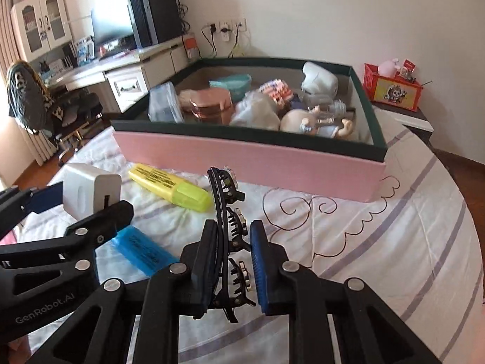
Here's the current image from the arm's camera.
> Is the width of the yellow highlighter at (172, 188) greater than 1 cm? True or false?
true
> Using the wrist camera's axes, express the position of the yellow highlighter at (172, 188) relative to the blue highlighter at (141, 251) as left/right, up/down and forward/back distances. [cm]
right by 1.4 cm, up by 4.5 cm, forward by 4.5 cm
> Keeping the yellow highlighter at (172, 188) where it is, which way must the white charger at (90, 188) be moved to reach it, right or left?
right
